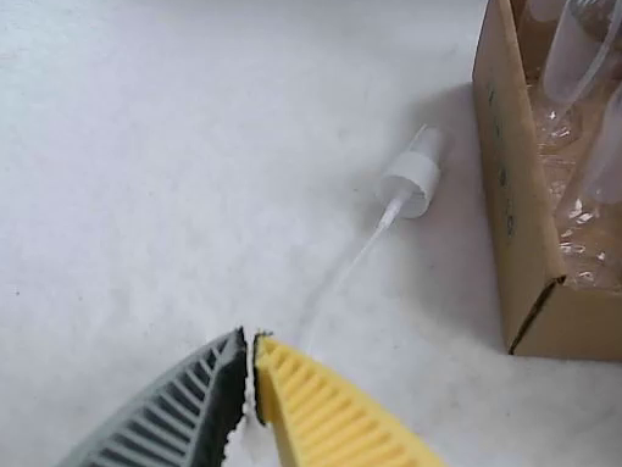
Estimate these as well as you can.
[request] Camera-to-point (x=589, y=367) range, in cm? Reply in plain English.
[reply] The camera sees point (x=589, y=367) at a depth of 19.2 cm.
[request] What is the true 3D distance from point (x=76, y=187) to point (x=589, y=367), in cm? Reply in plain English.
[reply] The 3D distance between point (x=76, y=187) and point (x=589, y=367) comes to 22.3 cm.
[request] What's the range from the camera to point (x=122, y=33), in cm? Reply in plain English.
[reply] The camera sees point (x=122, y=33) at a depth of 32.0 cm.
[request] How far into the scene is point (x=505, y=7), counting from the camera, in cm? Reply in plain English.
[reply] The image puts point (x=505, y=7) at a depth of 24.2 cm.
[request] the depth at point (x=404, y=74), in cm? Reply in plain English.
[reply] Point (x=404, y=74) is at a depth of 28.4 cm.
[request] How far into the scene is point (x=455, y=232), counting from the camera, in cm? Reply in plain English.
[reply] The distance from the camera to point (x=455, y=232) comes out to 22.7 cm.
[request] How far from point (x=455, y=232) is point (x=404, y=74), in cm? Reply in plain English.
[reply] Point (x=404, y=74) and point (x=455, y=232) sit about 9.9 cm from each other.
